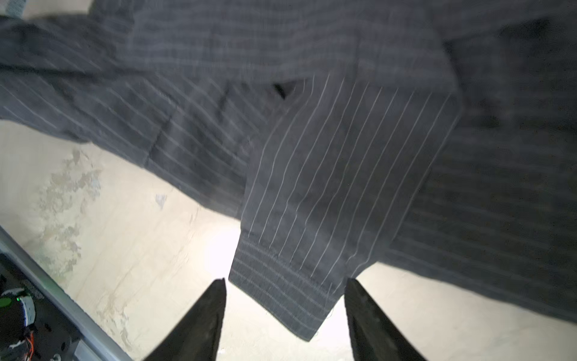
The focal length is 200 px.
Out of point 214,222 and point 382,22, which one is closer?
point 382,22

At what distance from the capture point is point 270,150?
17.3cm

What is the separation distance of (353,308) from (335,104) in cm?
13.1

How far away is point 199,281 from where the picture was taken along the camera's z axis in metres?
0.222

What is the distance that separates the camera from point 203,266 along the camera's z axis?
22.1 cm

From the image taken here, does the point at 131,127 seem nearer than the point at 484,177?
No

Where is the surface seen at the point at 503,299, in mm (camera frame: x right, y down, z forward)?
(157, 81, 146)

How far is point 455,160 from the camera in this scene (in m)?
0.152

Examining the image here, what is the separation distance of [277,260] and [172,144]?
0.145 metres

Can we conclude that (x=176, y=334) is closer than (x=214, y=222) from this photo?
Yes

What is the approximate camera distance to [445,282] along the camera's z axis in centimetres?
15.6

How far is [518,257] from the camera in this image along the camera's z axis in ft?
0.467

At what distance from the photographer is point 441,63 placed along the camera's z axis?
0.147 metres

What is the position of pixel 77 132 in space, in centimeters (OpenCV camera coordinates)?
(-22.0, -4.5, 21.5)

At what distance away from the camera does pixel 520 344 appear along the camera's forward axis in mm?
152

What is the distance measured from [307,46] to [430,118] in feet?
0.360

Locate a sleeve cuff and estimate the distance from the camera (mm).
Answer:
[281, 297], 186 mm

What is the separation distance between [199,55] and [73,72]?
15.0cm
